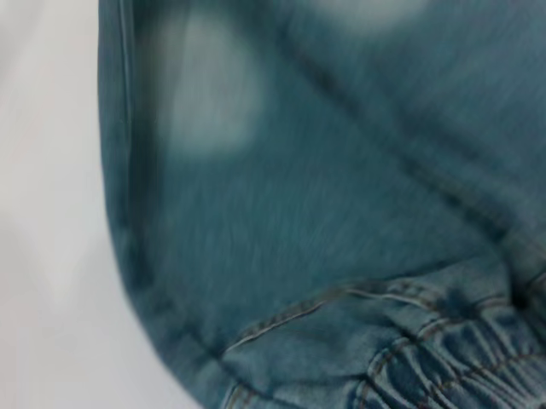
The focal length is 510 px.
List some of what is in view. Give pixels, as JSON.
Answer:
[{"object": "waist", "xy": [444, 359]}]

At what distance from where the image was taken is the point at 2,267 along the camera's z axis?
1.214 feet

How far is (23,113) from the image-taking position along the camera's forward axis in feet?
1.512

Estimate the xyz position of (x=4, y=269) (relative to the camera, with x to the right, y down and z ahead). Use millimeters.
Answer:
(-193, 45, 368)

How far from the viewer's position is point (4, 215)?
0.398 meters

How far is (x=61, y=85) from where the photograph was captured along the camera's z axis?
0.471m

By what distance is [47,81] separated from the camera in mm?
481

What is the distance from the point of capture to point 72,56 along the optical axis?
487mm

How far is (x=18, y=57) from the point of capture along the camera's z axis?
0.519m

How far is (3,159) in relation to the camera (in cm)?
44.4
